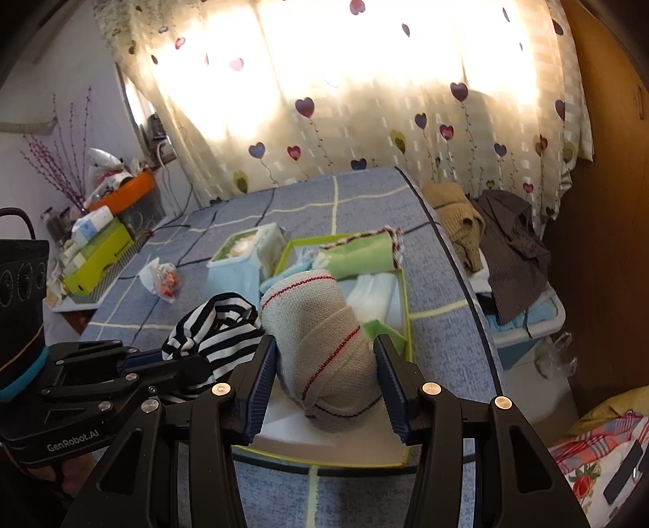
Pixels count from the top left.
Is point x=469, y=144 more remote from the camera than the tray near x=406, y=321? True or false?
true
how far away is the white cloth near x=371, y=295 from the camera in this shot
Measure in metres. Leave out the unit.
0.263
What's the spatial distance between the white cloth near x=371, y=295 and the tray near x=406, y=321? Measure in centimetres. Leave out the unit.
5.4
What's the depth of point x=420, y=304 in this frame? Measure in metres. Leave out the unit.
0.265
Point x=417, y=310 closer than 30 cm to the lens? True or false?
true
